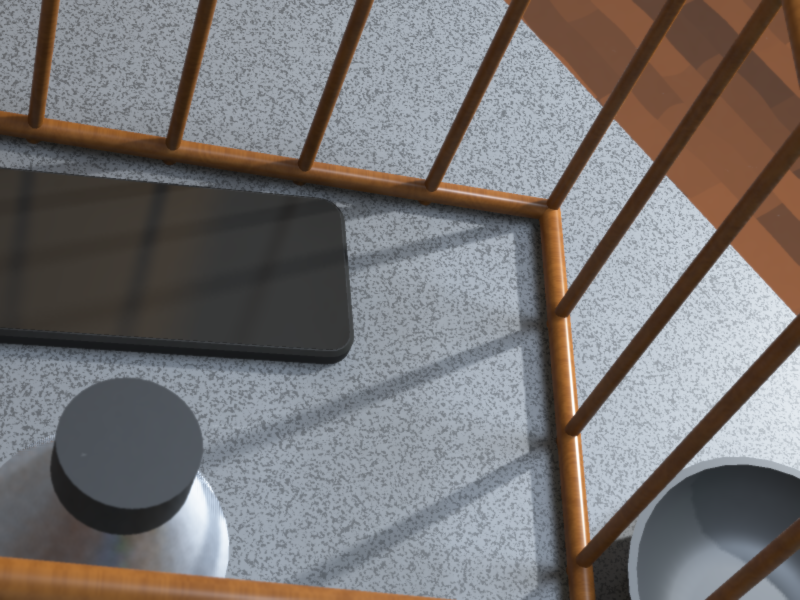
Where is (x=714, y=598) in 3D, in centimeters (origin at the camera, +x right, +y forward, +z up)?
(8.4, 40.7, -8.0)

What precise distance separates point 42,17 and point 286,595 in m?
0.28

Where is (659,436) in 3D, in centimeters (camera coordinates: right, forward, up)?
(9.4, 55.5, -5.0)

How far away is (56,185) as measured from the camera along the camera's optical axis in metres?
0.53

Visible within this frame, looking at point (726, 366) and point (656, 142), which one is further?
point (656, 142)

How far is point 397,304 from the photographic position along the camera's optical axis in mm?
555

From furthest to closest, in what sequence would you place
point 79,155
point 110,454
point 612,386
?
point 79,155
point 612,386
point 110,454

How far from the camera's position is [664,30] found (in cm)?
50.5

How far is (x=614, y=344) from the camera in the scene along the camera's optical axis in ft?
1.88

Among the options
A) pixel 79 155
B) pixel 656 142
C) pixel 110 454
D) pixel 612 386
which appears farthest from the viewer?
pixel 656 142

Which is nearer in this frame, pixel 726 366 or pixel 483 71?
pixel 483 71

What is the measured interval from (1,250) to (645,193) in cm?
21.5

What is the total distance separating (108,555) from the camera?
0.32 m

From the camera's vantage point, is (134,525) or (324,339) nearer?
(134,525)

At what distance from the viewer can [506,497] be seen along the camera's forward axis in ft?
1.72

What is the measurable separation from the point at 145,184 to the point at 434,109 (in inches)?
5.10

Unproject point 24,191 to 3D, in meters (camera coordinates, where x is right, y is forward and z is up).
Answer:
(-0.129, 0.527, 0.037)

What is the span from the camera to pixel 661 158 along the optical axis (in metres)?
0.48

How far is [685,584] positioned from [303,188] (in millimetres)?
199

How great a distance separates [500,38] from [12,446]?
20.7cm

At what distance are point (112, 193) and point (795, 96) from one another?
138.8 centimetres

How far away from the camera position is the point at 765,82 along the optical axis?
5.866ft

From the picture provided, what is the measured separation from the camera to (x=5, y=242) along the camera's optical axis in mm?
514
